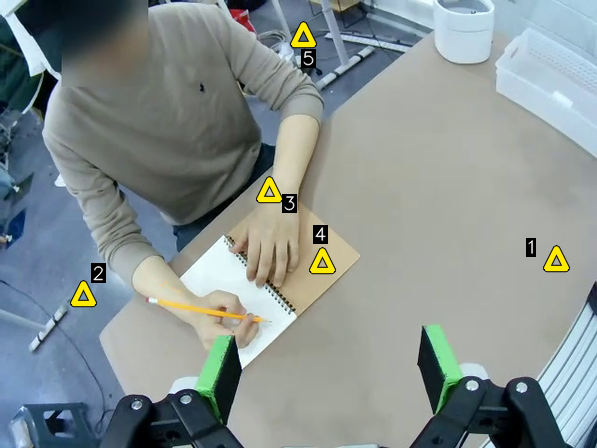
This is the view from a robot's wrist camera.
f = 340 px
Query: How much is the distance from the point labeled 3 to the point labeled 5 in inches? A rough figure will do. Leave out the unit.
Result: 88
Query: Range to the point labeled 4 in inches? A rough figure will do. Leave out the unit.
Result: 21
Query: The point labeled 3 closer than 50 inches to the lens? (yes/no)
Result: yes
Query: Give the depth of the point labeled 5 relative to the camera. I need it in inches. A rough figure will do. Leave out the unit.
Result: 91
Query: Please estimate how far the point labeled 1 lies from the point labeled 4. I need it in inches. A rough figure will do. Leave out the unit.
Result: 15
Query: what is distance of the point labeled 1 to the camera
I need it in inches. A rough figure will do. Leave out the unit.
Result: 17
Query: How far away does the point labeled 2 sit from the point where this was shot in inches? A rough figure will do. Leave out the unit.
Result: 69
